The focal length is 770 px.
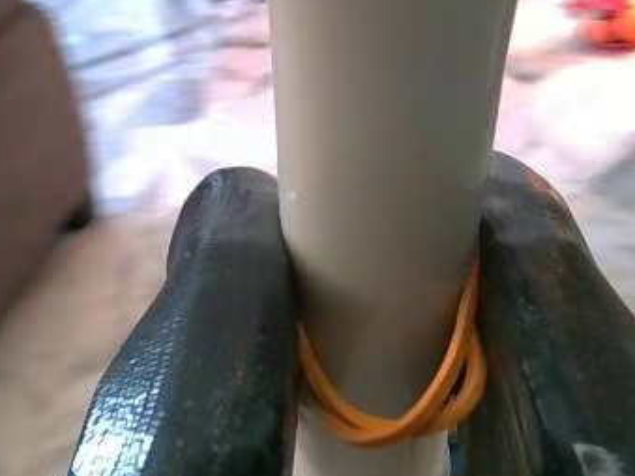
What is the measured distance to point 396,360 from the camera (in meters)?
0.078

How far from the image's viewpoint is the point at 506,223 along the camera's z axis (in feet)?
0.260

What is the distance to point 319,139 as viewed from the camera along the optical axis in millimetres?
67

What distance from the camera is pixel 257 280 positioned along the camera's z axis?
0.071 metres

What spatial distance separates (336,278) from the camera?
0.074m

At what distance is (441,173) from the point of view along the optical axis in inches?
2.69

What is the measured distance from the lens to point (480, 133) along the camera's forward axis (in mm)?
69
